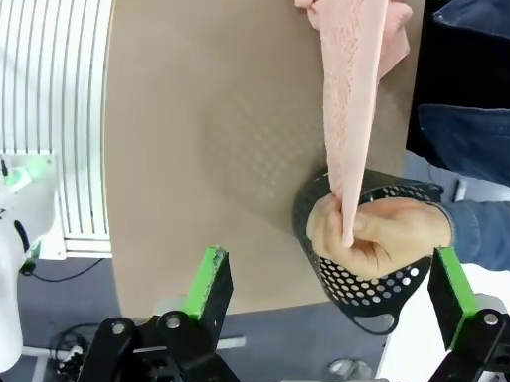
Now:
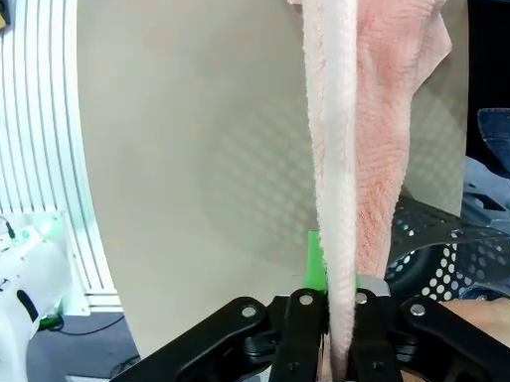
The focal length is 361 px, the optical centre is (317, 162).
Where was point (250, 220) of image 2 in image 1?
[235, 171]
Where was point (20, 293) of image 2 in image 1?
[16, 223]
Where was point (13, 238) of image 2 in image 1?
[5, 176]
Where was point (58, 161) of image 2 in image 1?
[61, 108]
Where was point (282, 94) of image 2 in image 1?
[275, 74]
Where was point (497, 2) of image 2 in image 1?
[444, 27]
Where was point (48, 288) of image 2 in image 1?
[36, 224]
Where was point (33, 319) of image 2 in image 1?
[25, 250]
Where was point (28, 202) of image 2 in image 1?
[22, 144]
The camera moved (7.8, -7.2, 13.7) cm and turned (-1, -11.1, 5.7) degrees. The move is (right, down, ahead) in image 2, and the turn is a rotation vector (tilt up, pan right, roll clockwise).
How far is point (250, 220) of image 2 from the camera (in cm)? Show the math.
Match in image 1: (235, 171)
Lens distortion: small
Corrected for the turn = (235, 171) rotated by (1, 11.1, -5.7) degrees = (307, 169)
Disparity in x = 307 − 250 = 57 px
Pixels from centre = 307 − 317 = -10 px
Depth = (focal length × move right − pixels from centre × move ahead) ÷ disparity = (361 × 7.8 − (-10) × 13.7) ÷ 57 = (2815.8 − (-137)) ÷ 57 = 2952.8 ÷ 57 = 51.8 cm
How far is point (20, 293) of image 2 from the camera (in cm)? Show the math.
Match in image 1: (16, 223)
Lens distortion: too large to triangulate
Depth ≈ 41.3 cm
